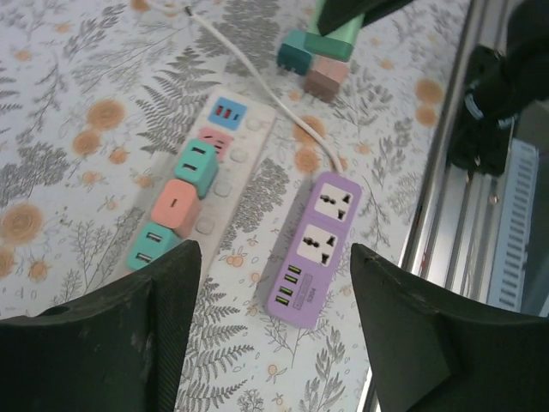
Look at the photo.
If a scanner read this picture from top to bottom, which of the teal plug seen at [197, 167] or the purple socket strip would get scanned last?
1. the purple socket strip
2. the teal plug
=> 1
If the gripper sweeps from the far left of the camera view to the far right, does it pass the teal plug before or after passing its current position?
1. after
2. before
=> 2
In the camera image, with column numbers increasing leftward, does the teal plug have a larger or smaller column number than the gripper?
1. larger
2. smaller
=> 1
